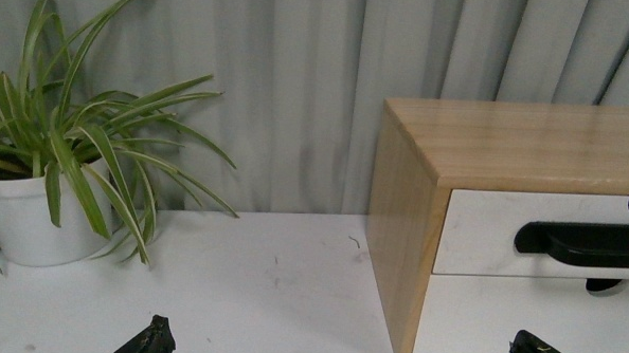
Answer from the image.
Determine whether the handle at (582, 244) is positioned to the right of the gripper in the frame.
Yes.

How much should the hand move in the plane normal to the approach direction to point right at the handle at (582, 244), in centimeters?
21.3 centimeters to the right, 9.7 centimeters down.

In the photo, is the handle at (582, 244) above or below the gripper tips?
Above.

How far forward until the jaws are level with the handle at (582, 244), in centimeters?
20.0 centimeters.

